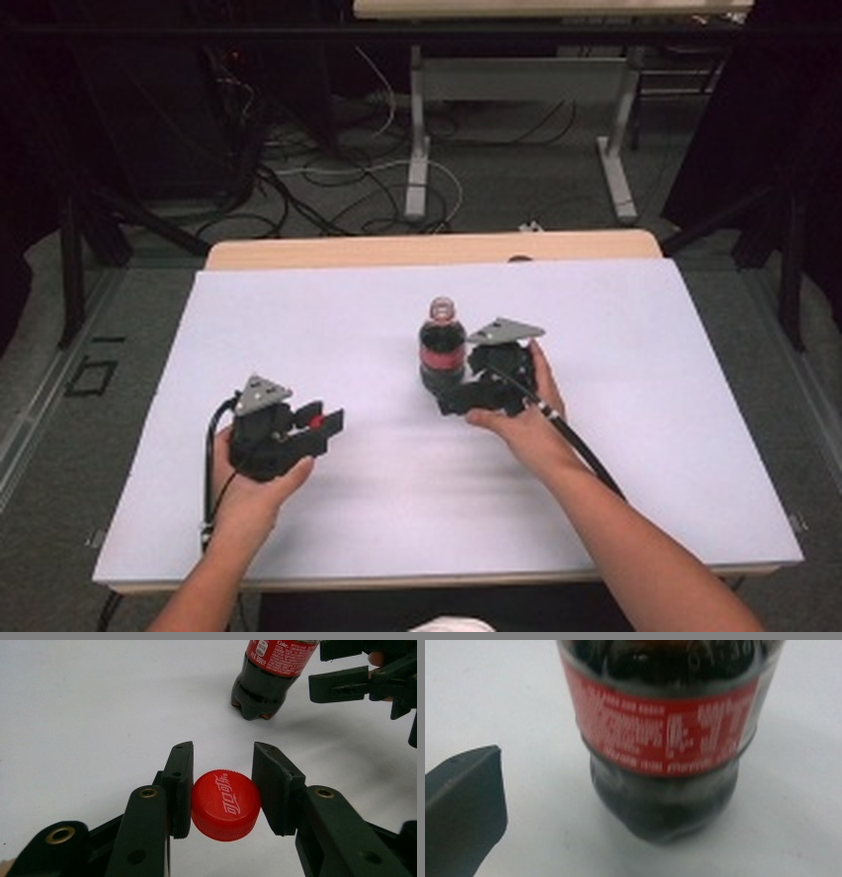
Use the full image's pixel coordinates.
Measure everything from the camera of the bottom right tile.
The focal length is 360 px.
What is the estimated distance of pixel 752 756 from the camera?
0.613 feet

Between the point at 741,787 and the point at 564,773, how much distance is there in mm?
90

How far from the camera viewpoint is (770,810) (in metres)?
0.169

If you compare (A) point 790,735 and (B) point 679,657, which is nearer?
(B) point 679,657

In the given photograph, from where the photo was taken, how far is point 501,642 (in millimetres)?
256

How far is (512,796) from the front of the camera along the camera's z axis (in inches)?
7.17

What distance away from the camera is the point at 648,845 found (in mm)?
163

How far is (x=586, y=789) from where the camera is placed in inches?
7.14

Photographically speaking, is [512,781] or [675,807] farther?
[512,781]

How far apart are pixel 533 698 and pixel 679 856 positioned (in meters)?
0.131

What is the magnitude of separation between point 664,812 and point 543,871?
61mm

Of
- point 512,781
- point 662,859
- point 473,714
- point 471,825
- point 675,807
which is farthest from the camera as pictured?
point 473,714

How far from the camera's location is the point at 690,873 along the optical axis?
155 mm

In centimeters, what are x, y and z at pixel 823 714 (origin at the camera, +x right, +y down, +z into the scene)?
(11.0, -2.6, 20.1)

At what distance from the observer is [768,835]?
0.162 metres

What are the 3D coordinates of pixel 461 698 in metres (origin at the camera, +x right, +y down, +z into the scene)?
(-0.108, -0.038, 0.225)

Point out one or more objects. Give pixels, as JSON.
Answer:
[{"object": "bottle", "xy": [669, 725]}]

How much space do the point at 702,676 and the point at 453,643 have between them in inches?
9.02
